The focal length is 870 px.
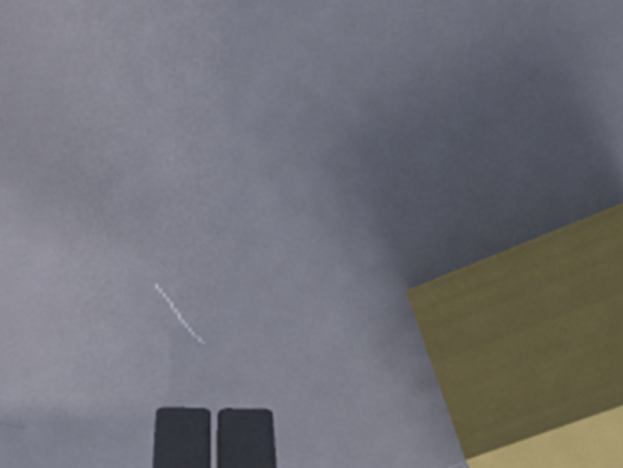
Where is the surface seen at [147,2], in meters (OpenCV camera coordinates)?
(-0.025, -0.035, 0.128)

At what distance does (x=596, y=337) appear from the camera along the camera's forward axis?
14.7cm

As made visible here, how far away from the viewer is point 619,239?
16.0 centimetres

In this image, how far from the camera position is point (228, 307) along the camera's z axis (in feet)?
0.550

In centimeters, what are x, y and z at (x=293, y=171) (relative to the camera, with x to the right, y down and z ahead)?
(-0.3, -1.1, 15.0)

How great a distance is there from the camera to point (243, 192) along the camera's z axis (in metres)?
0.152

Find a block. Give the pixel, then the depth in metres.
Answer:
[608, 411], 0.137 metres

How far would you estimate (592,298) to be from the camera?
153 mm

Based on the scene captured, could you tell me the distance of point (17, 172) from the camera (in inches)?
5.60

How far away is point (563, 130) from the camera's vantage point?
0.154 meters

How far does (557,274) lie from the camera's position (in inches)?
6.28
